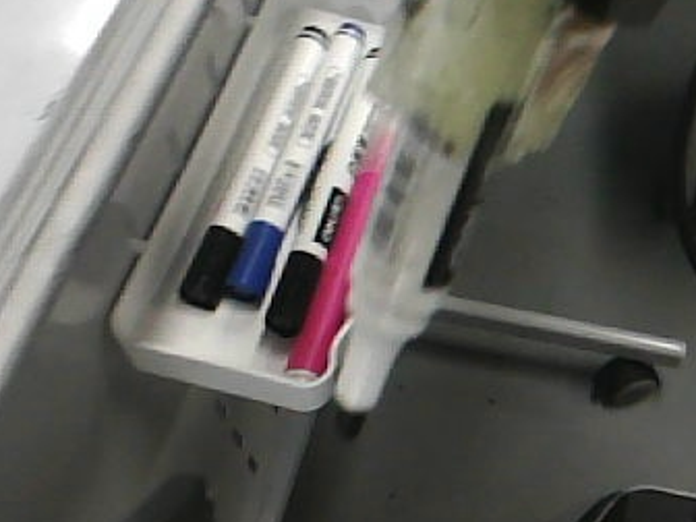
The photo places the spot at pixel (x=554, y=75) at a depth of 13.6 centimeters.
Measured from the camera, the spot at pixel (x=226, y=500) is 55.4 centimeters away.
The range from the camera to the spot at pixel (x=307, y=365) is 38.1 centimeters.
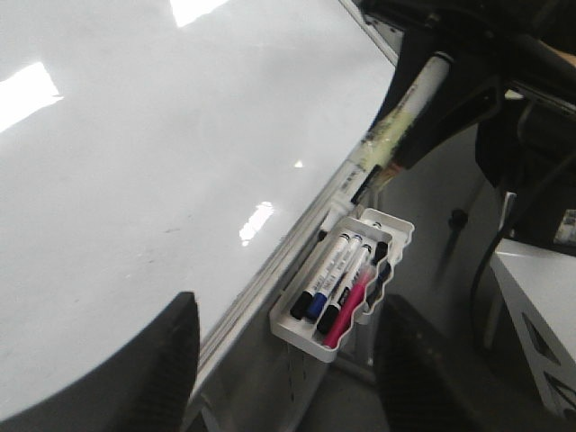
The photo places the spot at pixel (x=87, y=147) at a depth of 31.0 centimeters.
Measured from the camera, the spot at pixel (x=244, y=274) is 34.3 centimeters away.
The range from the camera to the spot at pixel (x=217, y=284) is 32.7 centimeters.
